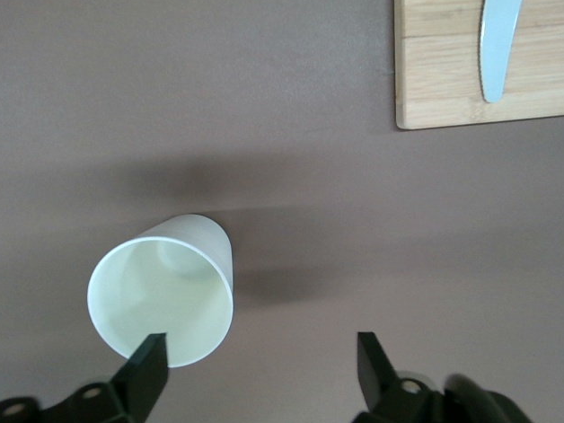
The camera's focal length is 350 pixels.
(1) Roughly how much farther back than the spot at pixel (451,102) is the spot at pixel (276,263)? (in inches) Digits only.
Solution: 1.5
(2) Roughly how much farther back than the cup at pixel (161,296) is the spot at pixel (449,326)? (in inches) Digits only.
Solution: 2.1
(3) Depth reading at the spot at pixel (323,133)? (in inches) Digits only.
Solution: 9.2
(4) camera to the spot at pixel (101,333) distance pls
(in inches) Digits only.
Solution: 7.4
(5) how far is the cup at pixel (161,296) from the spot at pixel (389,66) in real life
(in inches) Digits only.
Solution: 8.3
